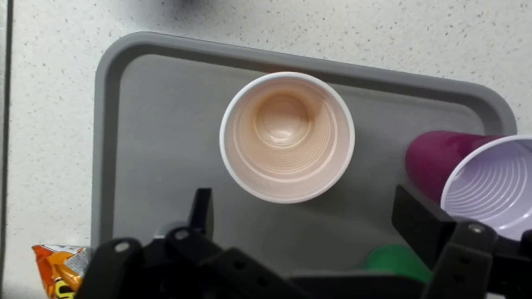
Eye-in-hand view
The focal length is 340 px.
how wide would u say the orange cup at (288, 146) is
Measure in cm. Approximately 9.2 cm.
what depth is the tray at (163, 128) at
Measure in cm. The depth is 36.3 cm.
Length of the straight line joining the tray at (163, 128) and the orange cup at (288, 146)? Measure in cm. 13.6 cm or so.
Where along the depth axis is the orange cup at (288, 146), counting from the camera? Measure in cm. About 34.7 cm.
